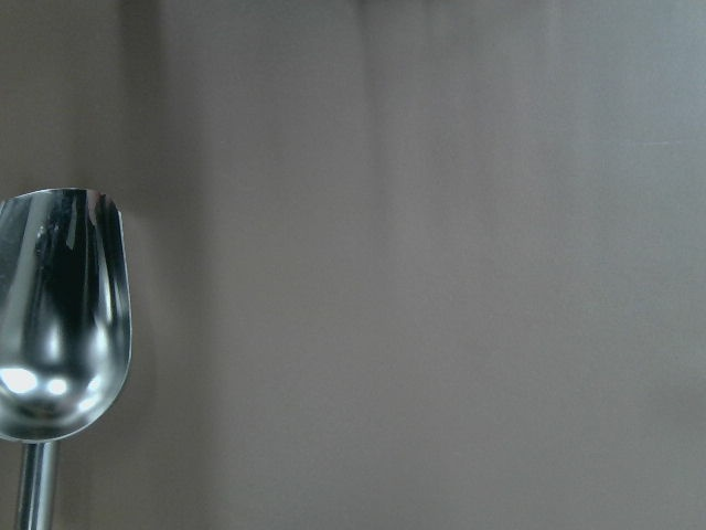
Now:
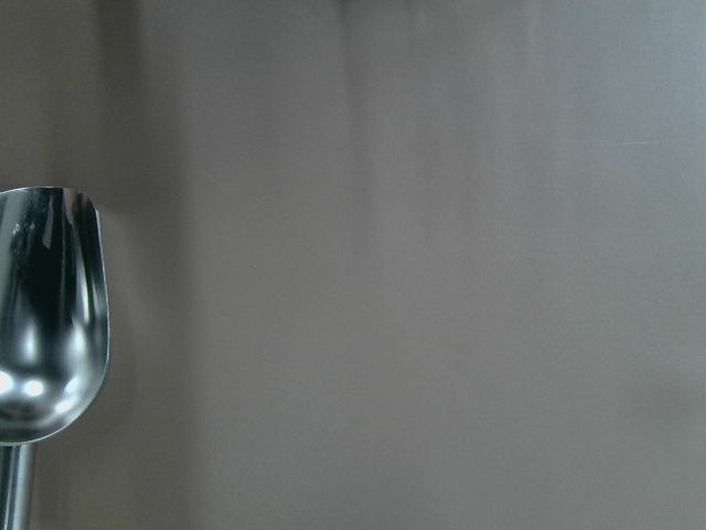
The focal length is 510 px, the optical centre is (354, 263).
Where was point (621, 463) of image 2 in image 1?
[643, 467]
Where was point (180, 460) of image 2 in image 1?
[199, 460]
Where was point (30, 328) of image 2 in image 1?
[53, 327]
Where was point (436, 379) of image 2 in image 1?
[454, 380]
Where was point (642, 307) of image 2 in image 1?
[664, 309]
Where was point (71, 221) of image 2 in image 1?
[94, 222]
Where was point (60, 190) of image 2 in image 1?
[83, 191]
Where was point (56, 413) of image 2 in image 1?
[79, 411]
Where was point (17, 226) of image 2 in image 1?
[41, 228]
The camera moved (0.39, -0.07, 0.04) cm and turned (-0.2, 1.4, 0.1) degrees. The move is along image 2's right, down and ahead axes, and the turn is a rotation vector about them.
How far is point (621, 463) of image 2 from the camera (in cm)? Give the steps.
Match in image 1: (643, 467)
Lens distortion: small
With the camera's turn undone = (643, 467) rotated by (0.2, -1.4, -0.1) degrees = (627, 462)
Shift in x = 627 − 621 = 6 px, too small to triangulate
Depth by eye ≈ 36.5 cm
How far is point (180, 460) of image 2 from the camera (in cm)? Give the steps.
Match in image 1: (199, 460)
Lens distortion: small
With the camera's turn undone = (199, 460) rotated by (0.2, -1.4, -0.1) degrees = (186, 460)
Shift in x = 186 − 180 = 6 px, too small to triangulate
Depth by eye ≈ 33.6 cm
